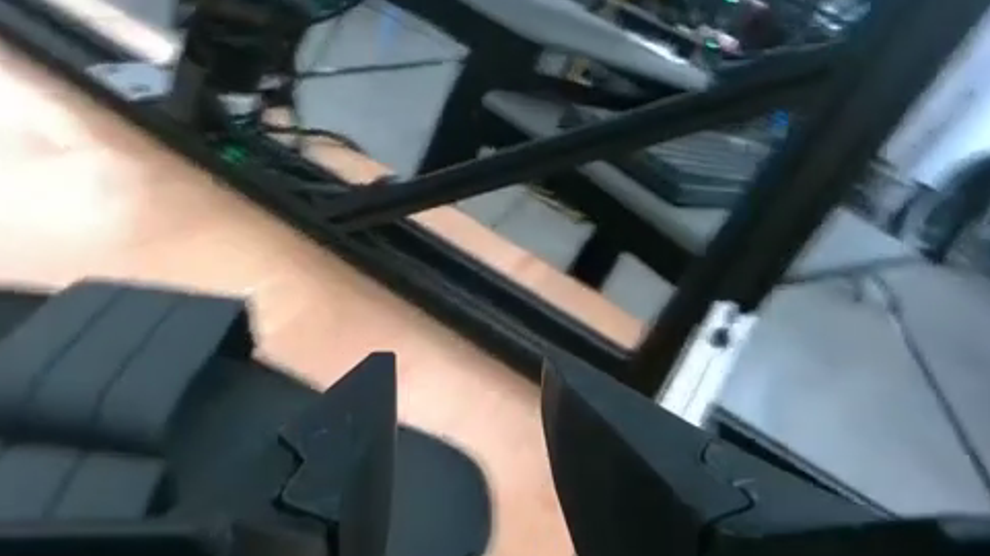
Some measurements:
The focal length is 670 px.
What is the lateral distance, with direction, from the gripper tips to the black slide near (105,367)?
Options: left 110 mm | right 110 mm
left 110 mm
How much farther forward along the tool axis is the black slide near (105,367) than the fingertips?
Options: 94 mm | 846 mm | 195 mm | 406 mm
94 mm
